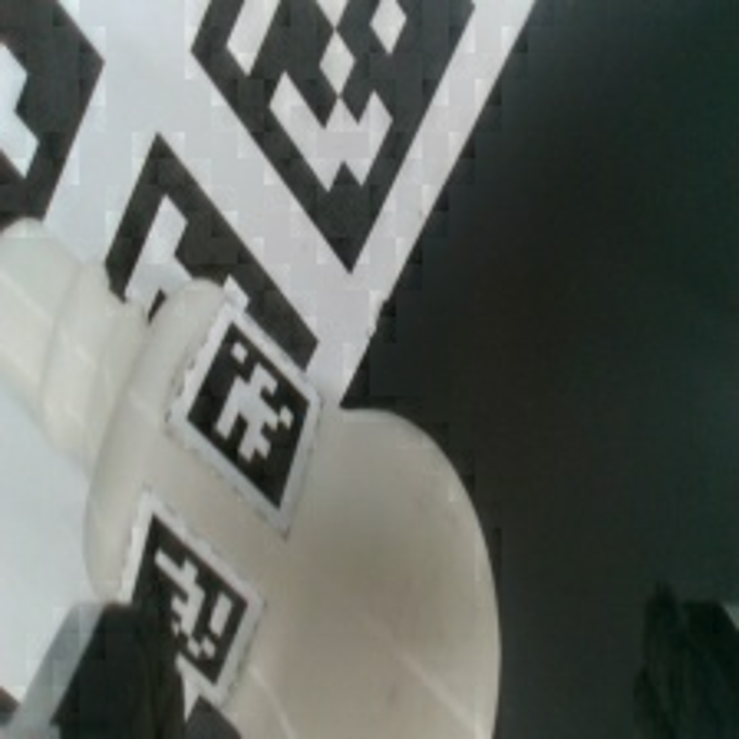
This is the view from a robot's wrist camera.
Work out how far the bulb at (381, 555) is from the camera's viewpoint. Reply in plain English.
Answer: Close to 10.2 cm.
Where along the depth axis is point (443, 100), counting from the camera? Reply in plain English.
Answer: The camera is 13.1 cm from point (443, 100).
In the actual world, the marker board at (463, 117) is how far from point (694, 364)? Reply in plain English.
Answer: I get 8.5 cm.
